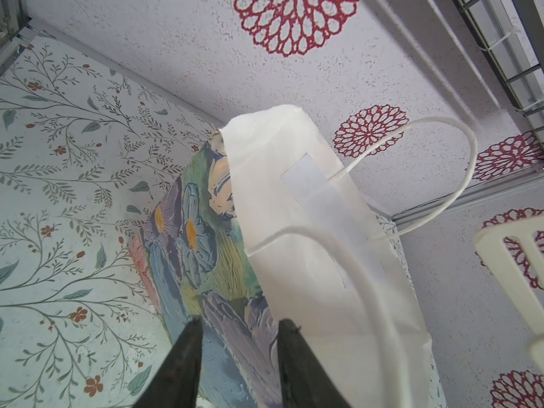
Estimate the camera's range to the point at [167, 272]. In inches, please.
The point at [167, 272] lies at roughly 7.9 in from the camera.
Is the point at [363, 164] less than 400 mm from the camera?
no
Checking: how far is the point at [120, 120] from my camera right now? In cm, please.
The point at [120, 120] lies at roughly 36.8 cm from the camera.
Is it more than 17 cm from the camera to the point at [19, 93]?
yes
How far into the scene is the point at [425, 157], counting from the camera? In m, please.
The point at [425, 157] lies at roughly 0.701 m from the camera.
